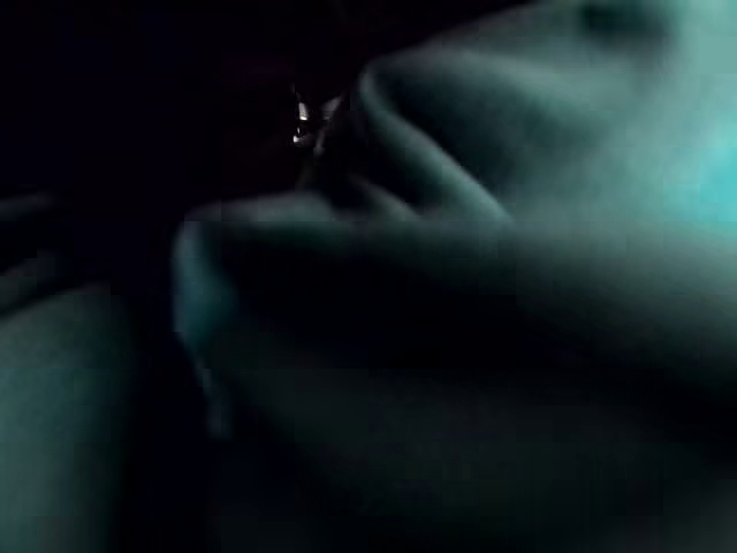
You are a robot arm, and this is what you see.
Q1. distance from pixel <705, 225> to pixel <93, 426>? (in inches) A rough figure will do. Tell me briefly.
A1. Close to 3 inches.

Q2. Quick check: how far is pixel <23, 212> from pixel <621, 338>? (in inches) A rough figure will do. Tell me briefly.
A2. Close to 4 inches.

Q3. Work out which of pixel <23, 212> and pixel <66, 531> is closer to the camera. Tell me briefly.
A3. Looks like pixel <66, 531>.

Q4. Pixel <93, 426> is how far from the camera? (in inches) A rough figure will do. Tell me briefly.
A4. The depth is 2 inches.

